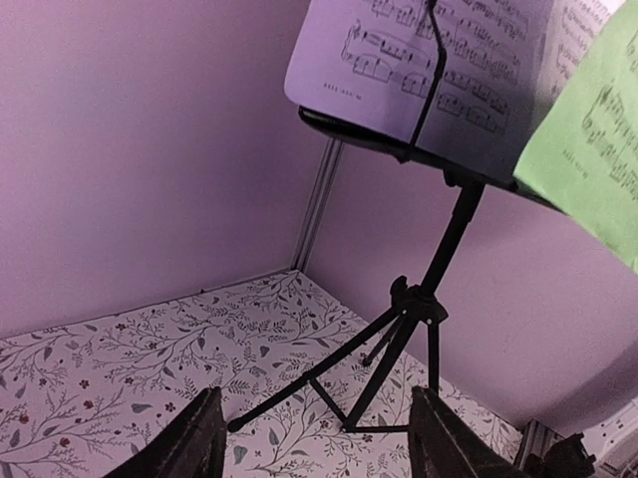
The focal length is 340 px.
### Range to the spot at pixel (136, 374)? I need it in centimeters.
It's 46.0 cm away.

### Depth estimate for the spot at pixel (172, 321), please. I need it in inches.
The spot at pixel (172, 321) sits about 23.6 in away.

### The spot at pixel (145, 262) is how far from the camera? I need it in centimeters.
Its depth is about 58.4 cm.

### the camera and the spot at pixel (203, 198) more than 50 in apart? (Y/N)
N

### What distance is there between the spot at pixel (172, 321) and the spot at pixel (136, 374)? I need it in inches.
roughly 6.0 in

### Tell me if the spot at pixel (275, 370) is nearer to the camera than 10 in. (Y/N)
N

